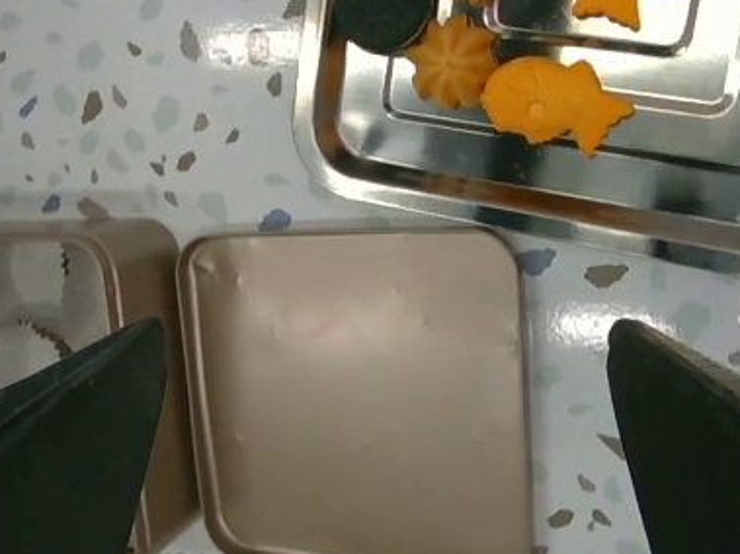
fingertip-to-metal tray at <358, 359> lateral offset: left 0.016 m
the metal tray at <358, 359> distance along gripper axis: 0.125 m
